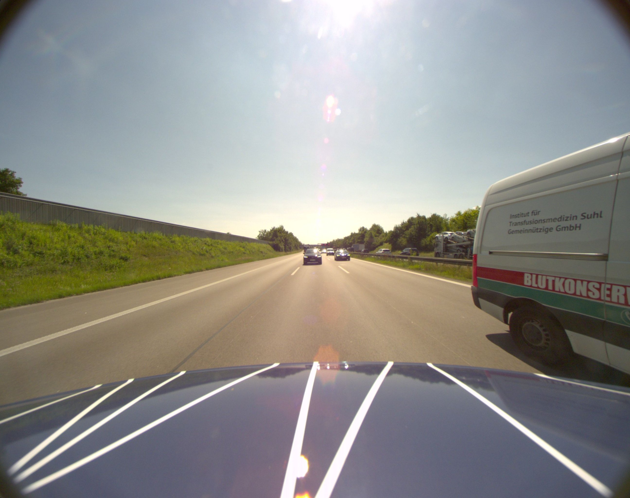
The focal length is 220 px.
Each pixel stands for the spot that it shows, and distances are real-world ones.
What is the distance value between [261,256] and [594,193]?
44567 mm

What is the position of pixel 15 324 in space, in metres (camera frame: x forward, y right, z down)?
(5.75, -7.81, 1.90)

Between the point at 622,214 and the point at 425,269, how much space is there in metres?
3.56

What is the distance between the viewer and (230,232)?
49065 mm

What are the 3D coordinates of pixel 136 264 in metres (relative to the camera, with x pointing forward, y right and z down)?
(17.44, -14.15, 1.07)

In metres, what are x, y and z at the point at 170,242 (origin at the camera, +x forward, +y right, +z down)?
(26.73, -17.61, -1.12)

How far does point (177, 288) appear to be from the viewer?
10.7 meters

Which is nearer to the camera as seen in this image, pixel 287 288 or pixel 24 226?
pixel 287 288

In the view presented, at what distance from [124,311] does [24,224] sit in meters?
14.8

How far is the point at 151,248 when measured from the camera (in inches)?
859

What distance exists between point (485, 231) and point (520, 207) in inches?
24.4

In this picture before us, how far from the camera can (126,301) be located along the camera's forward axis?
808cm

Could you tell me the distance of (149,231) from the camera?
24892 millimetres

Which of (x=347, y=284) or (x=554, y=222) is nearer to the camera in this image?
(x=554, y=222)

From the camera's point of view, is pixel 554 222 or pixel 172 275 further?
pixel 172 275

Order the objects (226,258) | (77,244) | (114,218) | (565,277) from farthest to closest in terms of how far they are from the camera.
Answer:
(226,258) → (114,218) → (77,244) → (565,277)

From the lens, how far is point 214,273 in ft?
57.1

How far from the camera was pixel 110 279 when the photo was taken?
13486mm

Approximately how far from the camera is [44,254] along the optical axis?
12.5 meters

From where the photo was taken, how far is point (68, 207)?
16724 mm

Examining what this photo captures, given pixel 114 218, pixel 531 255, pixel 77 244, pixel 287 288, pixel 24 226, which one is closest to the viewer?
pixel 531 255

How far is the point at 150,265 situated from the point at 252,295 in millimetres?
15181

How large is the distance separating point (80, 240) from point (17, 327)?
13.9 metres
